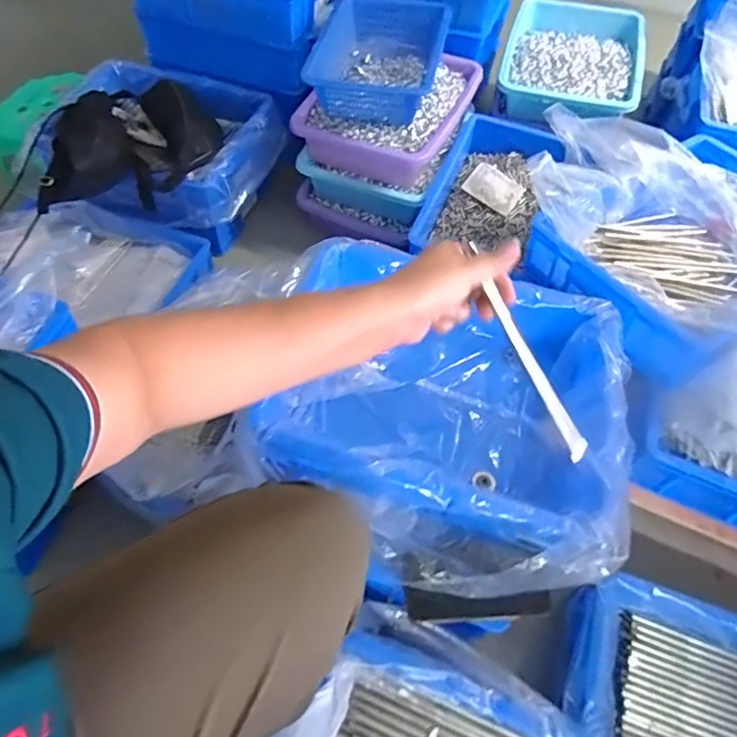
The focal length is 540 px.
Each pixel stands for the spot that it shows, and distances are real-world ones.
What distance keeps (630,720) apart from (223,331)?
751 millimetres

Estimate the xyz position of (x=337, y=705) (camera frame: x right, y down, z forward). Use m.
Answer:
(-0.033, 0.343, 0.616)

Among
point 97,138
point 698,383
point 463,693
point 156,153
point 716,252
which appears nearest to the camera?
point 463,693

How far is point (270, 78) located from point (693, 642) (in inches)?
49.57

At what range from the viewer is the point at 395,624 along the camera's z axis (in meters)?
0.654

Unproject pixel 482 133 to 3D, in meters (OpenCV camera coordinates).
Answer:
(0.247, -0.512, 1.113)

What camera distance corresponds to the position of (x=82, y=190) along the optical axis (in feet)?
3.029

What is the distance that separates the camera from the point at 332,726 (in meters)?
0.597

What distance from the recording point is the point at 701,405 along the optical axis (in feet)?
2.408

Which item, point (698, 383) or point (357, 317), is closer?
point (357, 317)

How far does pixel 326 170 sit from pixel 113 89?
568 mm

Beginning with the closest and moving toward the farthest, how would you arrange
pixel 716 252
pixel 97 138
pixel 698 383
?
1. pixel 698 383
2. pixel 716 252
3. pixel 97 138

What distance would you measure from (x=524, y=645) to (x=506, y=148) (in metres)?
0.920

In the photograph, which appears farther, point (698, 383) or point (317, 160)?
point (317, 160)

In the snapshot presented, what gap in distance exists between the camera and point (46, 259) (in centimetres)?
67.7

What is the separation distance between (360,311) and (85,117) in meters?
0.910

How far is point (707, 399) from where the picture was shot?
2.395 feet

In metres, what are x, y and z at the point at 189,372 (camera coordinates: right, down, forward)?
(-0.128, 0.000, 0.385)

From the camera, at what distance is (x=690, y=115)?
106.4cm

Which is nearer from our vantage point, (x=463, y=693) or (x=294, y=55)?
(x=463, y=693)

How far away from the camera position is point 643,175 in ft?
2.920

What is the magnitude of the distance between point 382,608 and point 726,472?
0.488m

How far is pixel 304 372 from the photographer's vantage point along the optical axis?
1.392 feet
